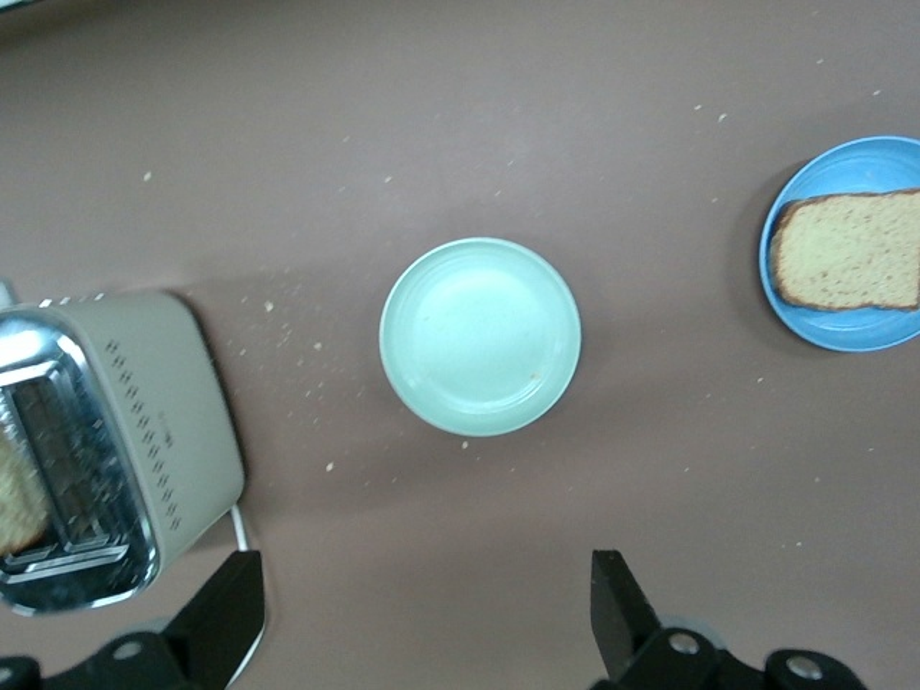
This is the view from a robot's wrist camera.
> To tap the toaster on the edge farthest from the gripper, which edge should the gripper aim for, right or left as seen by the camera?
a: left b: right
a
> If I rotate the picture 90 degrees clockwise, is the gripper below or above the toaster?
a: above b: below
b
